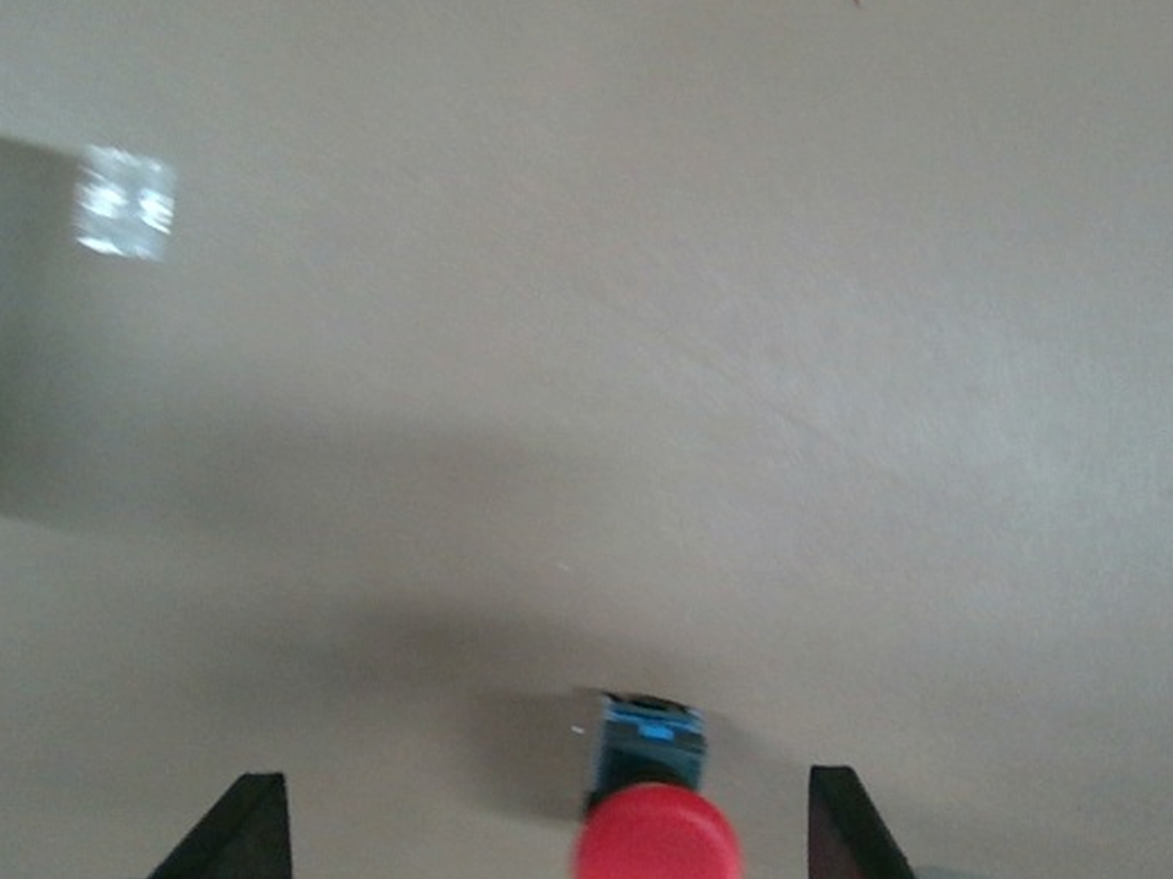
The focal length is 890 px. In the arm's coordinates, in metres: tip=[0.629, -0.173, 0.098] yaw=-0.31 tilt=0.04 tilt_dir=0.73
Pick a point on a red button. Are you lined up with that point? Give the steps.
Red button: at (659, 859)
Spot straight below the gripper: (569, 635)
Offset right in the picture ≈ 0.022 m
Offset up in the picture ≈ -0.035 m
Picture right, in the arm's axes = (cos(yaw), sin(yaw)) = (cos(-0.31), sin(-0.31)) = (0.952, -0.305)
Picture up, in the arm's axes = (-sin(yaw), cos(yaw)) = (0.305, 0.952)
Move = offset right × picture right + offset up × picture up = 0.022 × (0.952, -0.305) + (-0.035) × (0.305, 0.952) = (0.010, -0.040) m
Target = tip + move = (0.629, -0.173) + (0.010, -0.040) = (0.639, -0.213) m
Length of the move = √(0.010² + (-0.040)²) = 0.041 m
Lined up (within 0.02 m)? 0.041 ≥ 0.02, so no
